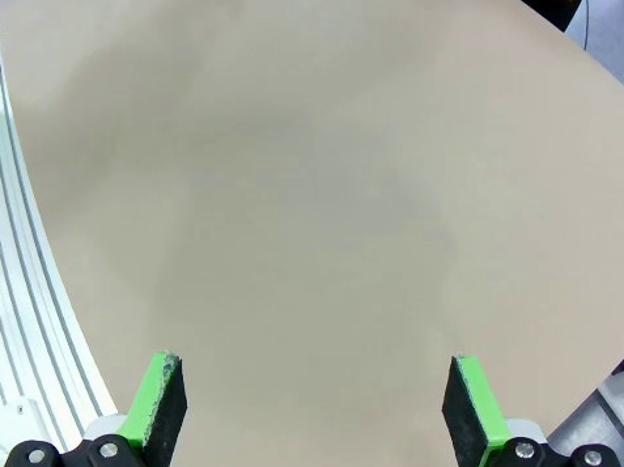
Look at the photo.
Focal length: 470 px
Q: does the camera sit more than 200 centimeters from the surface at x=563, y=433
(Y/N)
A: N
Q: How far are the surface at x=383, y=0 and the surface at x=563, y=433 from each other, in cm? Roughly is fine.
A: The distance is about 114 centimeters.
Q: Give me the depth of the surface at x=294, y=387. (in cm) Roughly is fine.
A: About 33 centimeters from the camera.
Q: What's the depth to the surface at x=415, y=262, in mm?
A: About 363 millimeters.
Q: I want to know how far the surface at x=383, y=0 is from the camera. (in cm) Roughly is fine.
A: About 51 centimeters.
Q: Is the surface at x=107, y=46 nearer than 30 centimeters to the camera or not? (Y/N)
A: N
